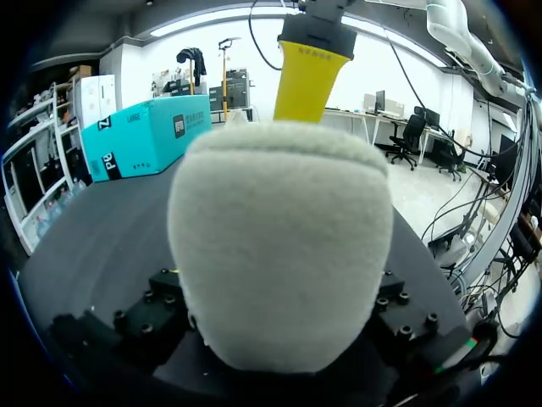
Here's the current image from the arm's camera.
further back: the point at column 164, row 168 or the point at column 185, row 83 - the point at column 185, row 83
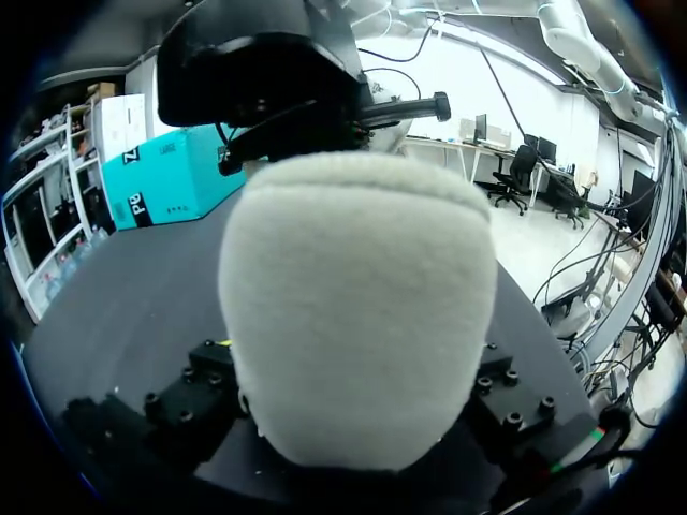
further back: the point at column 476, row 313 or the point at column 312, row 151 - the point at column 312, row 151
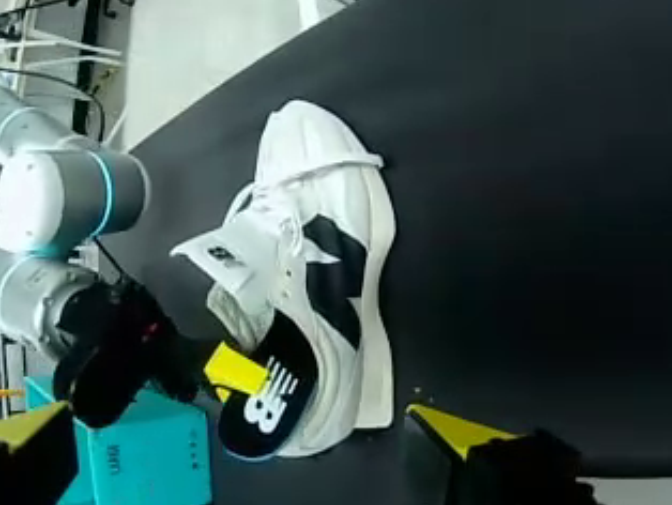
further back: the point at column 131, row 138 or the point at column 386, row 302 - the point at column 131, row 138
